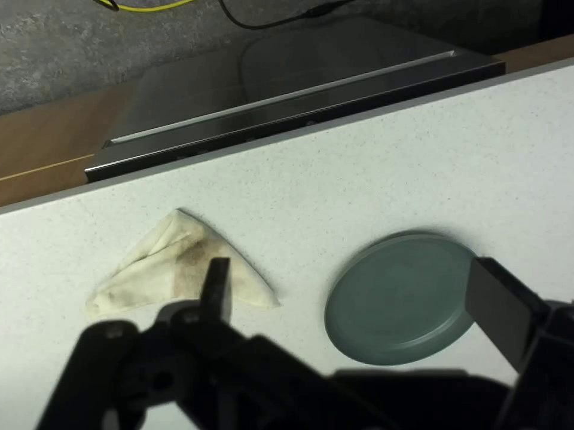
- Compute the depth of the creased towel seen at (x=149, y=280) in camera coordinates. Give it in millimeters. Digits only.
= 617
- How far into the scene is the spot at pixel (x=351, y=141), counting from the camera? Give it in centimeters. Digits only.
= 55.8
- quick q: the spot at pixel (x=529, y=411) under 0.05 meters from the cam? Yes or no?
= no
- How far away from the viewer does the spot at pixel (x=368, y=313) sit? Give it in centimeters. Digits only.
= 70.5
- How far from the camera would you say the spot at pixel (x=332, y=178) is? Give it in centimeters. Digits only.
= 58.1
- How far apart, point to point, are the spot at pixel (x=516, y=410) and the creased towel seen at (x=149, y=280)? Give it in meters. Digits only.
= 0.592
